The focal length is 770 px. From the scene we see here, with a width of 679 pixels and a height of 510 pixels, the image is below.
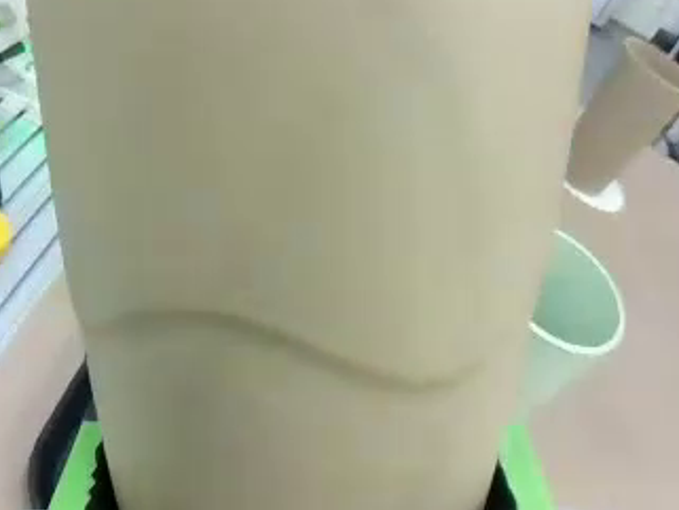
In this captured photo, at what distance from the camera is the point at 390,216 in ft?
0.252

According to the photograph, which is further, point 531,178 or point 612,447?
point 612,447

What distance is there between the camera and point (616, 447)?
0.554m

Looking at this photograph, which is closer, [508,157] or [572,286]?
[508,157]

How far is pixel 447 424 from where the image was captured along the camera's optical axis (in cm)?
9.7

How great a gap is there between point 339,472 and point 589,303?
0.343 m

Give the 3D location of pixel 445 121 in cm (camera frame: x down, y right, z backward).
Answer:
(-1.3, 1.0, -7.3)

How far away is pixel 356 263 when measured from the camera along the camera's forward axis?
79mm

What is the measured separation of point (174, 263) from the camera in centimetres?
8.1

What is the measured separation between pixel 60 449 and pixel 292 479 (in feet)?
1.061

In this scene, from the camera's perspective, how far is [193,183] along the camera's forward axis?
0.247ft

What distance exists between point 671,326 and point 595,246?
0.358ft

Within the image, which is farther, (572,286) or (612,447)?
(612,447)

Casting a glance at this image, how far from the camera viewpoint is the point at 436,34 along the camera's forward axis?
6.8cm

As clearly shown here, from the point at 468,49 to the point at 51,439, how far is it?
0.362m

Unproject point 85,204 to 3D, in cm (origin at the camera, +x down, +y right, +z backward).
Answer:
(-0.6, -2.8, -8.3)

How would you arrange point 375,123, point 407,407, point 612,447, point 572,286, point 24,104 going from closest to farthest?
point 375,123
point 407,407
point 572,286
point 612,447
point 24,104

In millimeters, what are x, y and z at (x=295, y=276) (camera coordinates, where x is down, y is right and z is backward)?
(2, -5, -80)

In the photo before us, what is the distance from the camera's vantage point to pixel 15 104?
2.443 feet

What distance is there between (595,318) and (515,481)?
0.997ft

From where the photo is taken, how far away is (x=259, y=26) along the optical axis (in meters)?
0.066

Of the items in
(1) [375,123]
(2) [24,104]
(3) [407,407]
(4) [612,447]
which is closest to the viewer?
(1) [375,123]
